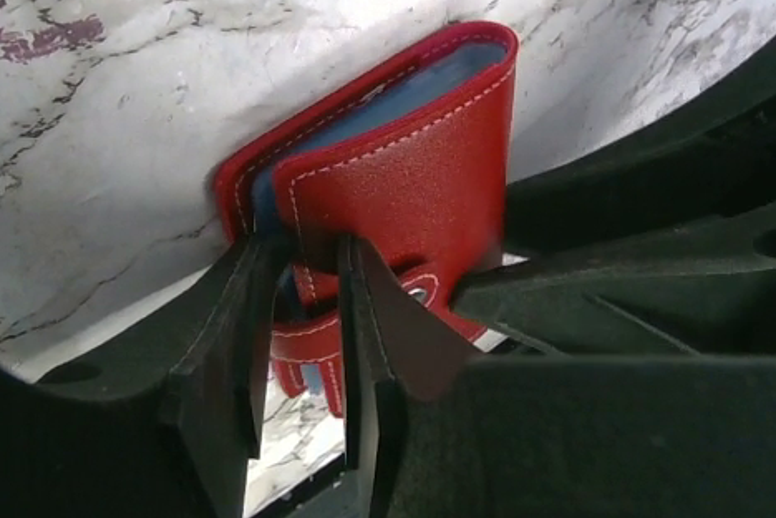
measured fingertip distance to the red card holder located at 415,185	29 mm.
